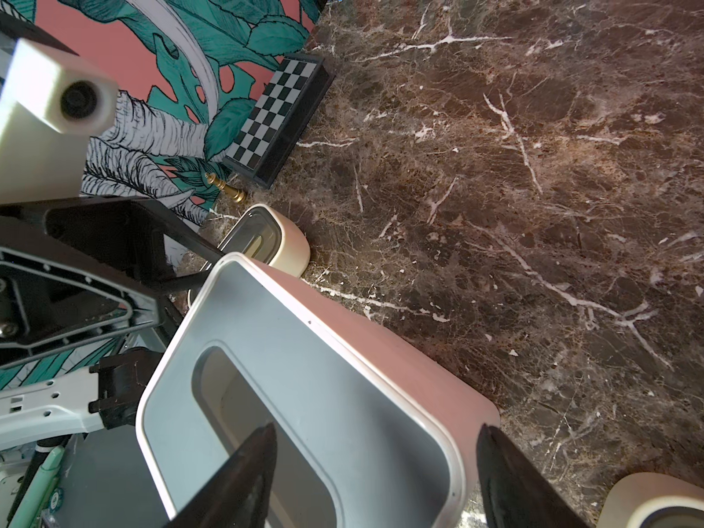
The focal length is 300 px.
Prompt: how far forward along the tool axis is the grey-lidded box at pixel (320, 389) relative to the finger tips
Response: 3.4 centimeters.

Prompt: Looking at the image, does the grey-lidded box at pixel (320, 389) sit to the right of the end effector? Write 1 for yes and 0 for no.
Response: 0

